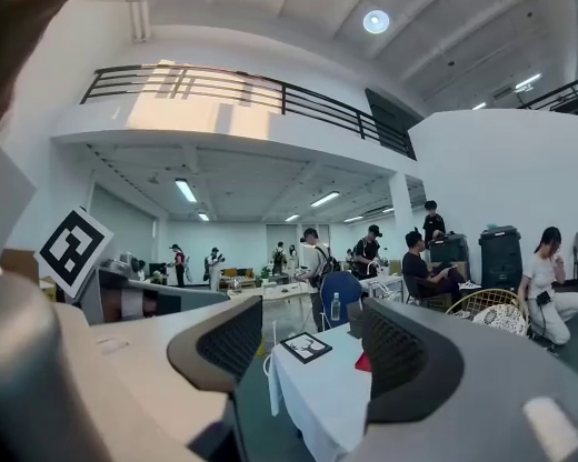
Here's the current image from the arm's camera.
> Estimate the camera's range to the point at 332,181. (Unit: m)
The point at 332,181 sits about 3.63 meters away.
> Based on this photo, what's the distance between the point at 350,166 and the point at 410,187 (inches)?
It comes to 110 inches.
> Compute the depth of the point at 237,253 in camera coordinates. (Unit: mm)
It's roughly 6078 millimeters from the lens.
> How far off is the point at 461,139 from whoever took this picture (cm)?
Depth: 176 centimeters.
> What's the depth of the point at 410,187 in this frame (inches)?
It's 149 inches away.
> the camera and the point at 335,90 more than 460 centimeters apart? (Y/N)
N
